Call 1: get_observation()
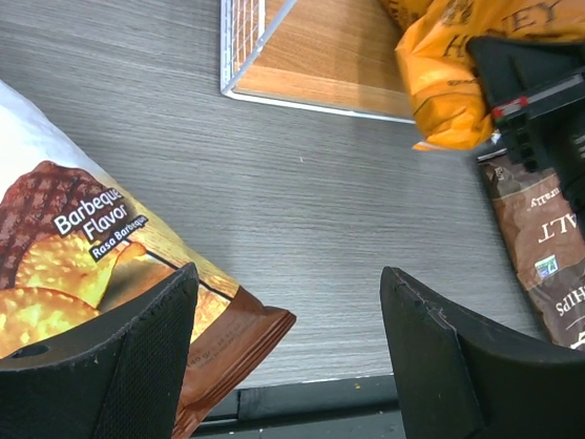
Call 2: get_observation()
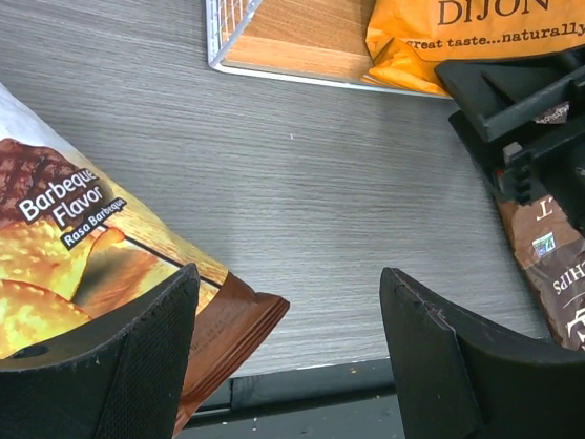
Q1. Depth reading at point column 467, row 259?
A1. It's 380mm away.

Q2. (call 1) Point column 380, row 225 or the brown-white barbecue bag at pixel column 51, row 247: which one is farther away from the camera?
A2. I think point column 380, row 225.

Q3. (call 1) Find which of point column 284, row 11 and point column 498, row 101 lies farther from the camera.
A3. Looks like point column 498, row 101.

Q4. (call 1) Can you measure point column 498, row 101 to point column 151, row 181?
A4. About 236mm, straight-line.

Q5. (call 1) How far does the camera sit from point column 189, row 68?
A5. Depth: 296mm.

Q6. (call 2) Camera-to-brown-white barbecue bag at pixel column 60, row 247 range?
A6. 165mm, roughly.

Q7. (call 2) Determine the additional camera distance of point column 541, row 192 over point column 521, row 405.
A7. I'd say 220mm.

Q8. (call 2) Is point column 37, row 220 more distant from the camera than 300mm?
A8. No.

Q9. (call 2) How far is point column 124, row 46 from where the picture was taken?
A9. I'd say 262mm.

